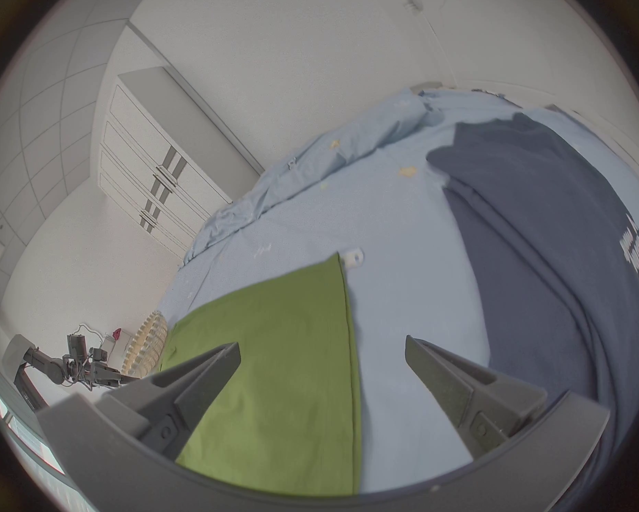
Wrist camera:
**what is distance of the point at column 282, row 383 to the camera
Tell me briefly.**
Roughly 14.7 cm.

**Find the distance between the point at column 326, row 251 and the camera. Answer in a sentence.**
It's roughly 26.0 cm from the lens.

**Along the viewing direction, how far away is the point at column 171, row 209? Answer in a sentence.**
That's 137.1 cm.

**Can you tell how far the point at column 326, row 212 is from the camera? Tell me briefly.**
Looks like 33.9 cm.

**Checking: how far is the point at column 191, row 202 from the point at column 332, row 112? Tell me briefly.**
About 136.9 cm.

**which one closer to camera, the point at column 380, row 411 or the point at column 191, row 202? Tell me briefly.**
The point at column 380, row 411, I think.

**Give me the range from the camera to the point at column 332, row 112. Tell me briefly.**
Estimated at 111.0 cm.

